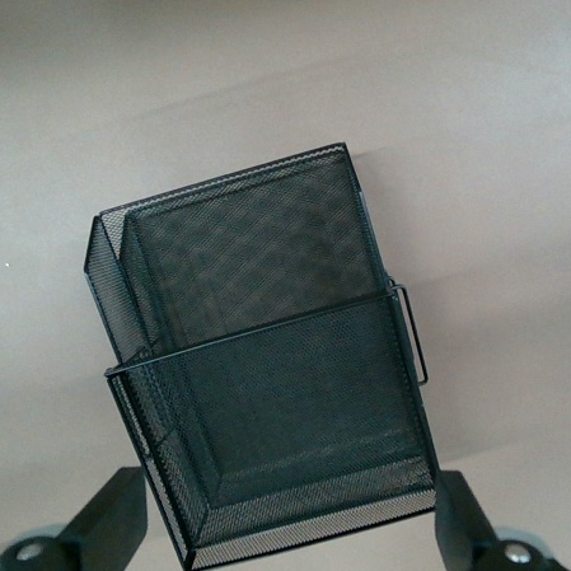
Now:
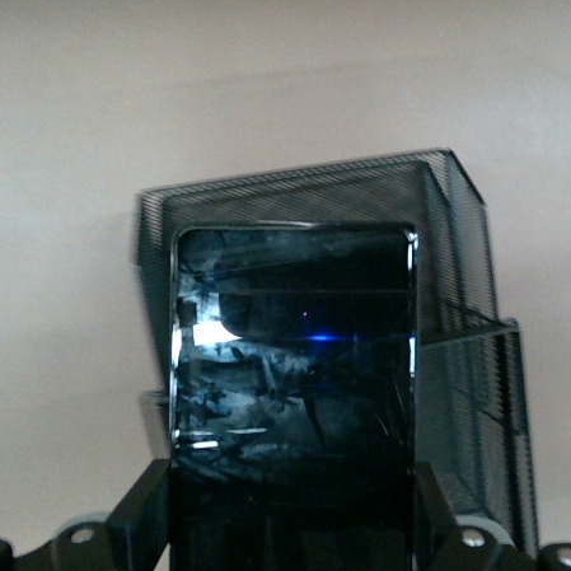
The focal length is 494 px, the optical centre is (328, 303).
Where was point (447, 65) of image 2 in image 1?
[356, 61]
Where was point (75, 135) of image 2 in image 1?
[56, 171]
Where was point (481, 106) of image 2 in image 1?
[393, 93]
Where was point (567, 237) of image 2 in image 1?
[494, 202]
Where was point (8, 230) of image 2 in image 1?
[18, 253]
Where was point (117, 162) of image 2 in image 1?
[90, 188]
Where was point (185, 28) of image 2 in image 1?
[127, 70]
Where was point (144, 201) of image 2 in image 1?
[99, 221]
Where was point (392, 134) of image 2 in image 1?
[314, 131]
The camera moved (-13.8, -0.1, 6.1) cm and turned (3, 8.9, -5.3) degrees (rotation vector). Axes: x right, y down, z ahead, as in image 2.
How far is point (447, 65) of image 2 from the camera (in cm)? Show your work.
In image 1: (356, 61)
Lens distortion: small
Corrected for the turn = (356, 61) rotated by (-3, -8.9, 5.3) degrees = (300, 92)
Disparity in x = 300 - 447 = -147 px
Pixels from centre = 300 - 328 = -28 px
Depth = (focal length * move right - pixels from centre * move ahead) / disparity = (494 * (-13.8) - (-28) * 6.1) / (-147) = (-6817.2 - (-170.8)) / (-147) = -6646.4 / (-147) = 45.2 cm
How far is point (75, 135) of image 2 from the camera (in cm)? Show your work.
In image 1: (56, 171)
Lens distortion: small
Corrected for the turn = (56, 171) rotated by (-3, -8.9, 5.3) degrees = (-35, 156)
Disparity in x = -35 - 75 = -110 px
Pixels from centre = -35 - 328 = -363 px
Depth = (focal length * move right - pixels from centre * move ahead) / disparity = (494 * (-13.8) - (-363) * 6.1) / (-110) = (-6817.2 - (-2214.3)) / (-110) = -4602.9 / (-110) = 41.8 cm
